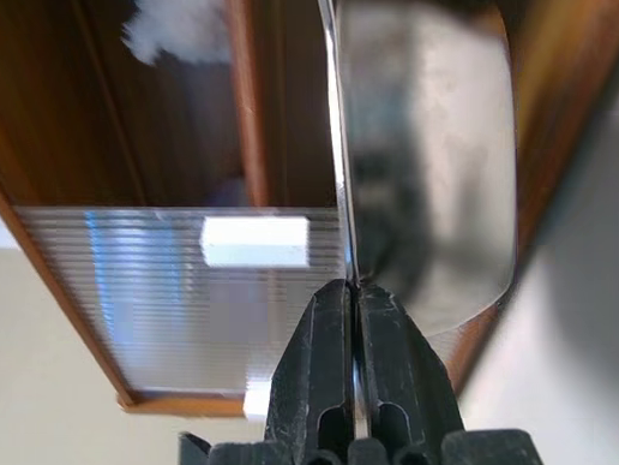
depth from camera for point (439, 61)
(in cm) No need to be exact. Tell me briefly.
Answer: Estimated at 11 centimetres.
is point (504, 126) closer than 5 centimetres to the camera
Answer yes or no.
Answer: no
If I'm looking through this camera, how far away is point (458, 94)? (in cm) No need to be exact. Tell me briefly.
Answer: About 11 centimetres.
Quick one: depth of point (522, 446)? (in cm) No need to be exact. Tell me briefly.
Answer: 6 centimetres.
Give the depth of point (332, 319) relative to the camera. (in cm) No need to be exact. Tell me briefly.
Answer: About 9 centimetres from the camera.
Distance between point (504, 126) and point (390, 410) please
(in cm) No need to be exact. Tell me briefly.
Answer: Approximately 8 centimetres.
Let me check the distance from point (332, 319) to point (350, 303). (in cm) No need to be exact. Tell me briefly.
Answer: Looks like 1 centimetre.
